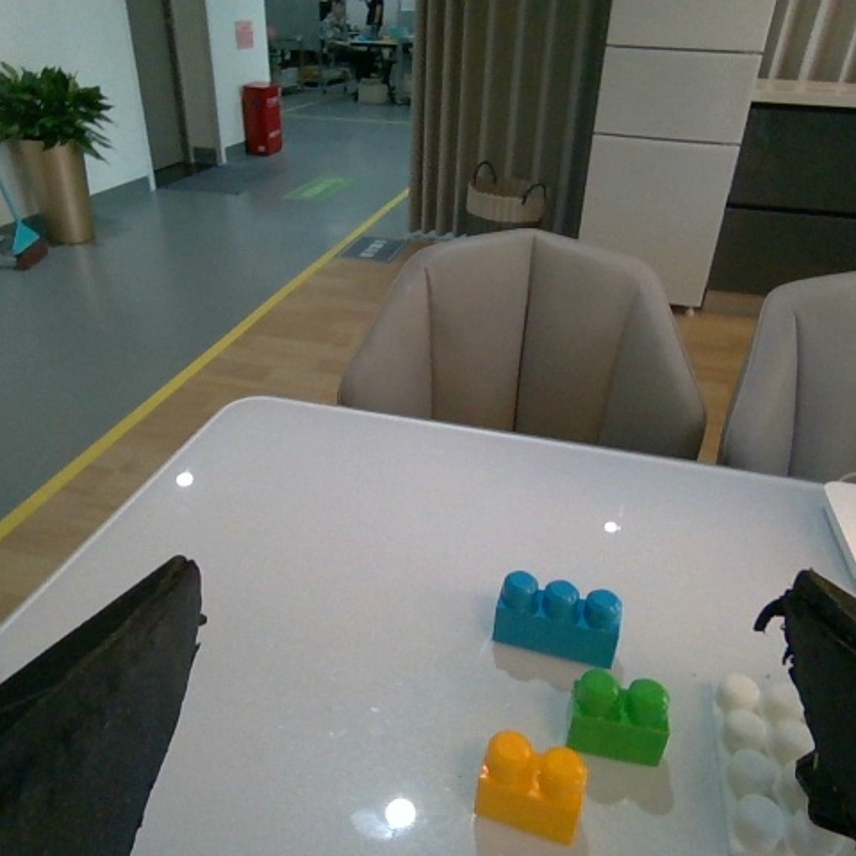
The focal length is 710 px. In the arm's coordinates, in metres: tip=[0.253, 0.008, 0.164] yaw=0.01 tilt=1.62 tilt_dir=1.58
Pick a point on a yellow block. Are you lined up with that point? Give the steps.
Yellow block: pixel (532, 787)
Spot straight below the gripper: below the image
Gap right in the image: about 0.066 m
Gap up in the image: about 0.198 m
Image right, in the arm's axes = (cos(yaw), sin(yaw)) = (cos(0.01), sin(0.01)) = (1.000, 0.010)
Image up, in the arm's axes = (-sin(yaw), cos(yaw)) = (-0.010, 1.000)
Move = gap right * image right + gap up * image up = 0.066 * (1.000, 0.010) + 0.198 * (-0.010, 1.000) = (0.064, 0.199) m
Target = tip + move = (0.253, 0.008) + (0.064, 0.199) = (0.317, 0.207) m
Distance to move = sqrt(0.064^2 + 0.199^2) = 0.209 m
Lined up (within 0.02 m)? 0.209 >= 0.02, so no
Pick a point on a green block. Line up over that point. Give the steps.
Green block: pixel (621, 719)
Spot straight below the gripper: below the image
Gap right in the image: about 0.131 m
Gap up in the image: about 0.249 m
Image right, in the arm's axes = (cos(yaw), sin(yaw)) = (cos(0.01), sin(0.01)) = (1.000, 0.010)
Image up, in the arm's axes = (-sin(yaw), cos(yaw)) = (-0.010, 1.000)
Move = gap right * image right + gap up * image up = 0.131 * (1.000, 0.010) + 0.249 * (-0.010, 1.000) = (0.129, 0.250) m
Target = tip + move = (0.253, 0.008) + (0.129, 0.250) = (0.382, 0.258) m
Distance to move = sqrt(0.129^2 + 0.250^2) = 0.281 m
Lined up to begin with (within 0.02 m)? 0.281 >= 0.02, so no
